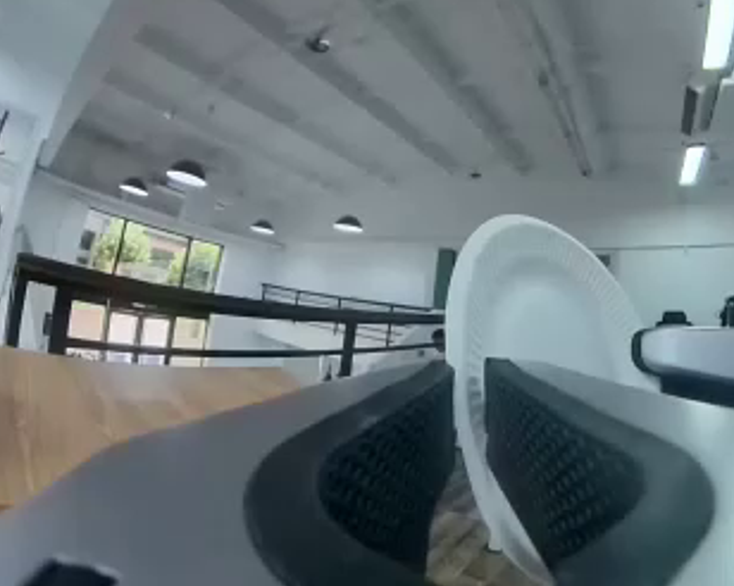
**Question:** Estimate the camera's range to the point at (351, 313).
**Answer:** Approximately 221.4 cm.

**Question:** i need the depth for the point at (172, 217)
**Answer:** Approximately 777.9 cm.

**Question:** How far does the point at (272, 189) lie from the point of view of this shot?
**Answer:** Approximately 832.3 cm.

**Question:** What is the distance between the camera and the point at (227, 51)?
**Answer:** Approximately 394.5 cm.

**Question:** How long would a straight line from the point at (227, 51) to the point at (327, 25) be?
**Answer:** Approximately 228.9 cm.

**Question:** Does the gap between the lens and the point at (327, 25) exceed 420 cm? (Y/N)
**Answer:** N.

